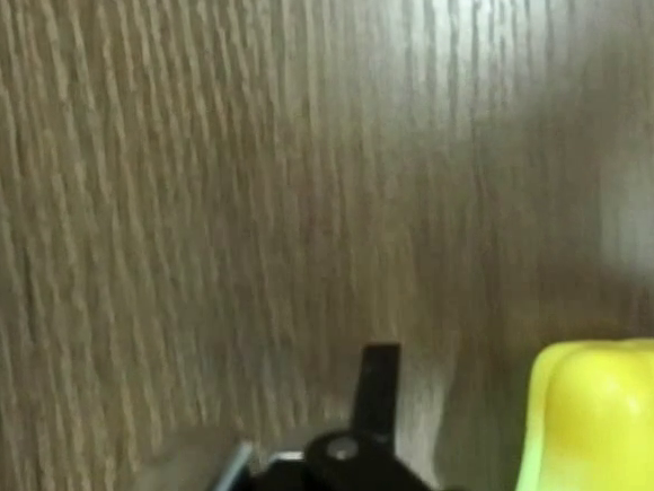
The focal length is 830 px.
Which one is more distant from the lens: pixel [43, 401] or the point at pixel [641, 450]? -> Pixel [43, 401].
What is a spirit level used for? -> It is used to check whether a surface is perfectly horizontal or vertical.
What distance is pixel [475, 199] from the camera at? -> 6.9 in.
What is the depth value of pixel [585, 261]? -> 7.1 in.
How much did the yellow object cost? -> The photo can't tell me that.
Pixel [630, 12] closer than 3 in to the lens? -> Nope.
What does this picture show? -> It shows a brown wood-grain surface with a shiny yellow object at the lower right and part of a dark gripper at the bottom edge.
